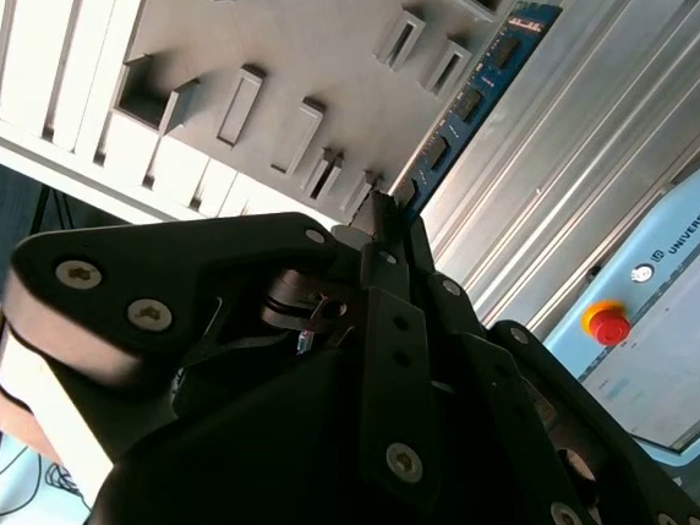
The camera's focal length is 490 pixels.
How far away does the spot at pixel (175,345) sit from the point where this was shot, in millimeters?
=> 73 millimeters
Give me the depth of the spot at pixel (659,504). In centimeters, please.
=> 8.7 centimeters
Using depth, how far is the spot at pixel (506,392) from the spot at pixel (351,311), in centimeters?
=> 3.6 centimeters
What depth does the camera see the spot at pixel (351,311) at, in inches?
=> 4.2 inches
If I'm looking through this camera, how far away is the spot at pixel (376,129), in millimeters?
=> 358 millimeters
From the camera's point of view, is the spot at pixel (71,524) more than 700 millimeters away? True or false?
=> True
